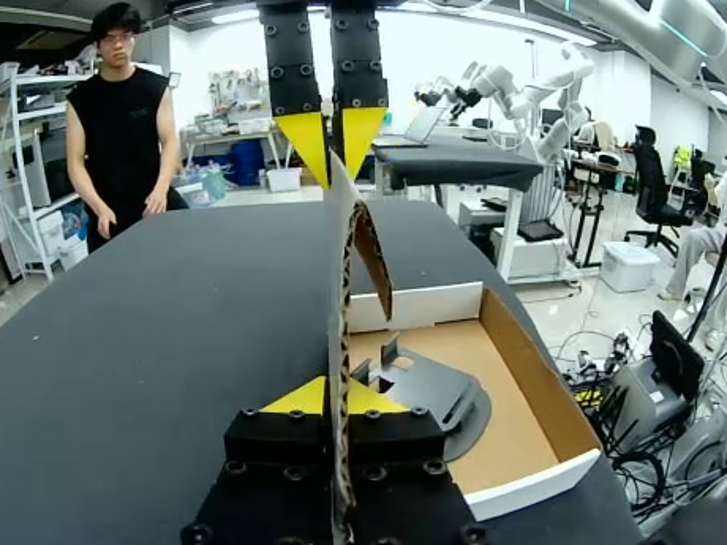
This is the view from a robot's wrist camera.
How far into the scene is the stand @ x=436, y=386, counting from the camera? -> 213 mm
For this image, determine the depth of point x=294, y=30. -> 116 mm
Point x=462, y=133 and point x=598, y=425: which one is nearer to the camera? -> Point x=598, y=425
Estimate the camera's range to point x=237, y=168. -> 4170 mm
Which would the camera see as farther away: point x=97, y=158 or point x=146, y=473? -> Point x=97, y=158
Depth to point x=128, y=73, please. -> 876 mm
